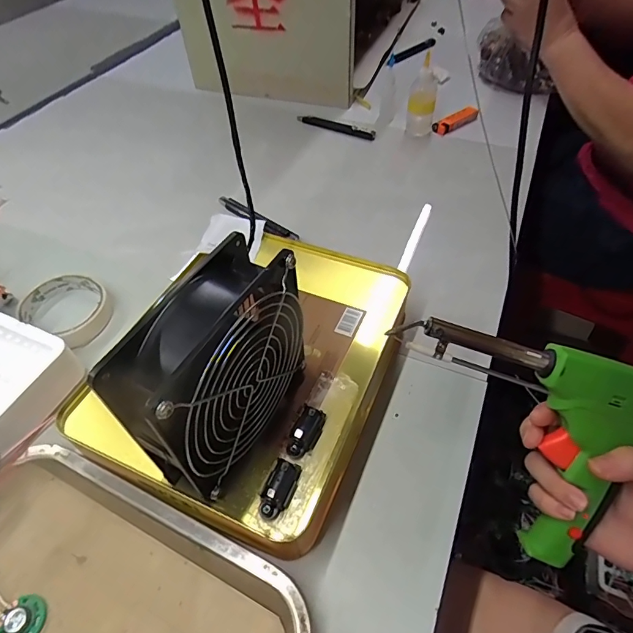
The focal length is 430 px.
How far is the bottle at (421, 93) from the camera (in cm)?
62.5
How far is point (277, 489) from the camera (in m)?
0.26
